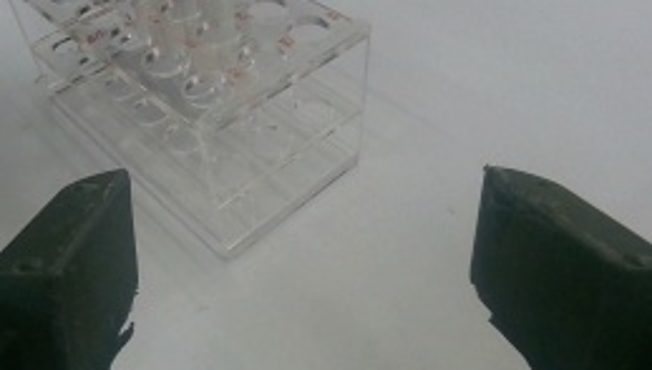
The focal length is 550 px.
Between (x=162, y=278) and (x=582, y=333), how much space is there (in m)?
0.170

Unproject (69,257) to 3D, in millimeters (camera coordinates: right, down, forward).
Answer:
(-34, 10, 69)

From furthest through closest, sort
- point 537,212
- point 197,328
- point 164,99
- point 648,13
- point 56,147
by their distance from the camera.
point 648,13 → point 56,147 → point 197,328 → point 164,99 → point 537,212

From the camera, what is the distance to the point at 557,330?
8.4 cm

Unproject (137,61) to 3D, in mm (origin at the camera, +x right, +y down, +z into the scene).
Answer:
(-69, -45, 197)

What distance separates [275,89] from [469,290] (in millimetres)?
107

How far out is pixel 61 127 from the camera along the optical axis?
27.1cm

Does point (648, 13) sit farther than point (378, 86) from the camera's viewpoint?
Yes

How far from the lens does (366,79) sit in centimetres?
29.8

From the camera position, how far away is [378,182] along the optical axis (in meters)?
0.251

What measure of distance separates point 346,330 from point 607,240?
13.5cm

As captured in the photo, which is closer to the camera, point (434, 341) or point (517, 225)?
point (517, 225)

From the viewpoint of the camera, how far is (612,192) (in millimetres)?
250

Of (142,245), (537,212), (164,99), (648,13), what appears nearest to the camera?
(537,212)

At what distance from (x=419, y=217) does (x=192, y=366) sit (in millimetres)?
112

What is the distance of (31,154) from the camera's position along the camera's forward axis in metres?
0.259

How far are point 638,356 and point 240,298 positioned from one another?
0.506 ft

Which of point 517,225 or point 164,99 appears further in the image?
point 164,99

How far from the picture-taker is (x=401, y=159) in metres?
0.260

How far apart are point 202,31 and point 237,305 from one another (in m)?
0.106

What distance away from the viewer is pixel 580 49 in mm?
319

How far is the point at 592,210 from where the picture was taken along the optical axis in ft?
0.289

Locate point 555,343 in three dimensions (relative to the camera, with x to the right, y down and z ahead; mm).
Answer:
(34, 24, 85)
